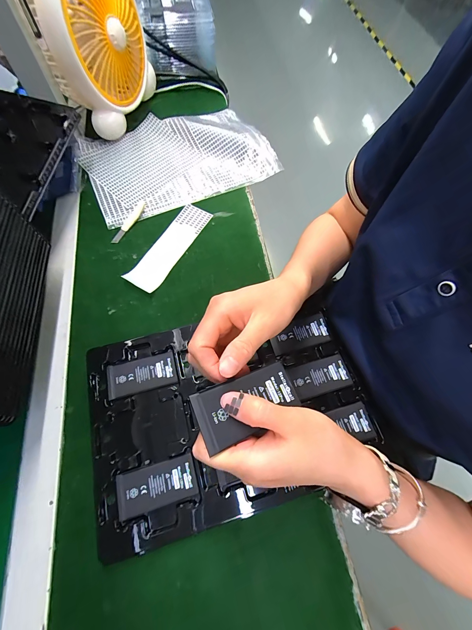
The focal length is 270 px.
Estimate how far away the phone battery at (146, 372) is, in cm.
34.0
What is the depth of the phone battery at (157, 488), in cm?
29.2
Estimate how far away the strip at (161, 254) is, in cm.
43.6
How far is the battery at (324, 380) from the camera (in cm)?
34.6
